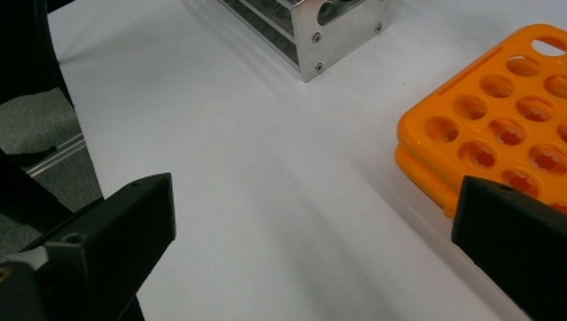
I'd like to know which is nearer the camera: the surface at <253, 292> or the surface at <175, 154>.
the surface at <253, 292>
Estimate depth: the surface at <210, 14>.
338 mm
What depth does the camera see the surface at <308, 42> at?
228 mm
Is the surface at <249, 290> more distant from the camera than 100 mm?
yes
